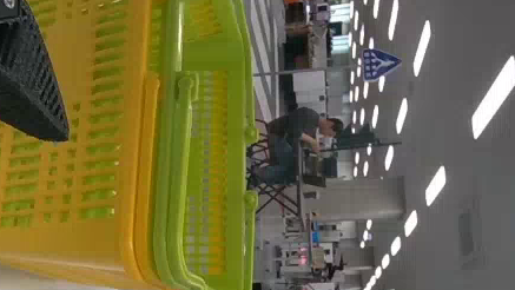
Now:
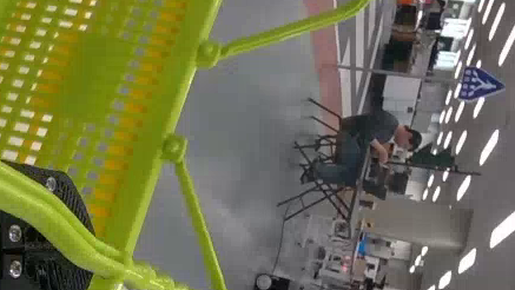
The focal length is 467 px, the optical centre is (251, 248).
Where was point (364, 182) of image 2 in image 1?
[303, 175]
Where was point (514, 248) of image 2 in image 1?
[449, 200]
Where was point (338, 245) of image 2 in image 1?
[292, 240]
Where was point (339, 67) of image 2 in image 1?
[251, 76]
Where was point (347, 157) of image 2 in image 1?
[281, 156]
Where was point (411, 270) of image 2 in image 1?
[362, 246]
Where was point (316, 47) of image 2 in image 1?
hidden
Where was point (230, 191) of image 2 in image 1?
hidden
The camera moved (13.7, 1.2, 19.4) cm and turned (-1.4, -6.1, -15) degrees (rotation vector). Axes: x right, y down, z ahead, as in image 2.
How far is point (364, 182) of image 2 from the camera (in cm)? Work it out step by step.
Same point in image 1: (303, 175)
Lens distortion: small
With the camera's turn undone = (303, 175) rotated by (1.4, 6.1, 15) degrees = (373, 185)
Disparity in x = 373 - 364 = 9 px, too small to triangulate
Estimated depth ≈ 461.7 cm
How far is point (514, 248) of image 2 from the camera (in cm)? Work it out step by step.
Same point in image 1: (449, 200)
Lens distortion: small
With the camera's turn undone = (449, 200) rotated by (1.4, 6.1, 15) degrees = (518, 248)
Disparity in x = 518 - 514 = 4 px, too small to triangulate
Estimated depth ≈ 571.2 cm
